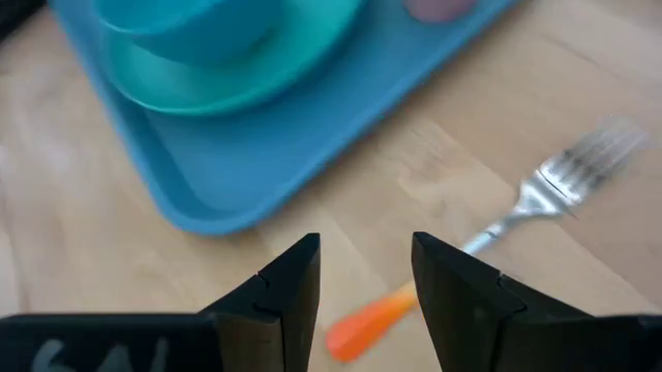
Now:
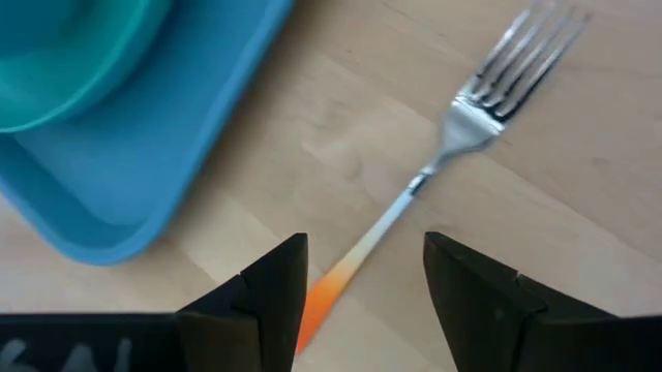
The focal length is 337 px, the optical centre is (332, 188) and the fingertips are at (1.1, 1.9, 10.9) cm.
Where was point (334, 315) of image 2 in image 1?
[390, 336]
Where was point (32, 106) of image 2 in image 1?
[184, 100]
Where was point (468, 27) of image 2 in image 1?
[551, 126]
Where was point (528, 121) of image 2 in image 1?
[596, 205]
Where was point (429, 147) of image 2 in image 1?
[507, 206]
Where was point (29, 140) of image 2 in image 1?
[163, 125]
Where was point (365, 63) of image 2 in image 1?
[464, 133]
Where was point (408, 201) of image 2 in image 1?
[482, 244]
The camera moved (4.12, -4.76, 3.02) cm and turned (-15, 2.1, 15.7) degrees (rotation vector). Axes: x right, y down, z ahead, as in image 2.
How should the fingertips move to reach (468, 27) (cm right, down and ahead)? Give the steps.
Same point in image 1: (551, 126)
Lens distortion: small
With the camera's turn undone = (551, 126) rotated by (15, -2.1, -15.7) degrees = (518, -32)
Disparity in y = -32 − 27 = -59 px
Pixels from centre = -32 − 188 = -220 px
Depth = (focal length × move down − pixels from centre × move ahead) / disparity = (337 × (-4.76) − (-220) × 3.02) / (-59) = (-1604.12 − (-664.4)) / (-59) = -939.72 / (-59) = 15.9 cm
Right of the camera = (x − centre x) × depth / focal length = (468 − 332) × 15.9 / 337 = 6.4 cm
Down from the camera = (y − centre y) × depth / focal length = (27 − 188) × 15.9 / 337 = -7.6 cm
From the fingertips = (right, down, depth) − fingertips = (6.4, -7.6, 15.9) − (1.1, 1.9, 10.9) = (5.3, -9.5, 5.0) cm
Between the fingers? no
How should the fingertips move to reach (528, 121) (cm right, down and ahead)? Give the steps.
Same point in image 1: (596, 205)
Lens distortion: small
With the camera's turn undone = (596, 205) rotated by (15, -2.1, -15.7) degrees = (572, 44)
Disparity in y = 44 − 121 = -77 px
Pixels from centre = 44 − 188 = -144 px
Depth = (focal length × move down − pixels from centre × move ahead) / disparity = (337 × (-4.76) − (-144) × 3.02) / (-77) = (-1604.12 − (-434.88)) / (-77) = -1169.24 / (-77) = 15.2 cm
Right of the camera = (x − centre x) × depth / focal length = (528 − 332) × 15.2 / 337 = 8.8 cm
Down from the camera = (y − centre y) × depth / focal length = (121 − 188) × 15.2 / 337 = -3.0 cm
From the fingertips = (right, down, depth) − fingertips = (8.8, -3.0, 15.2) − (1.1, 1.9, 10.9) = (7.7, -4.9, 4.3) cm
Between the fingers? no
